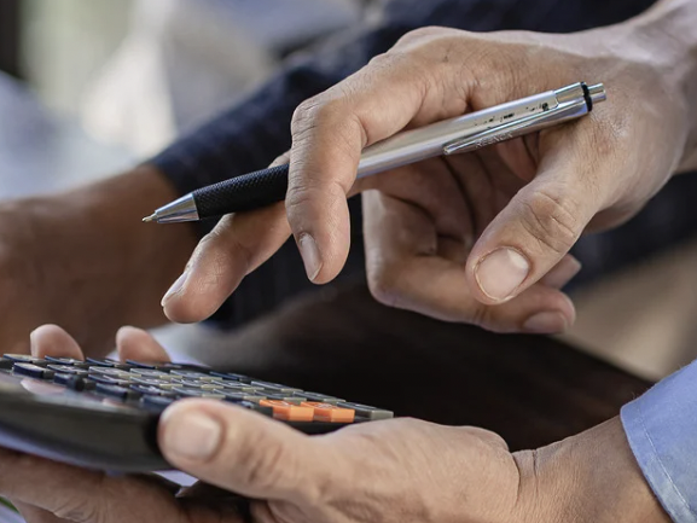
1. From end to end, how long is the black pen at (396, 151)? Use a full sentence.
The actual length of the black pen at (396, 151) is close to 142mm.
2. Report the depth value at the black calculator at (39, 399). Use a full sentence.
Judging by eye, the black calculator at (39, 399) is 660mm from the camera.
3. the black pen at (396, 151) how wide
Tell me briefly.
The estimated width of the black pen at (396, 151) is 9mm.
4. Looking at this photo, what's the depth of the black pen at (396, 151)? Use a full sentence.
Looking through the camera, the black pen at (396, 151) is about 780mm away.
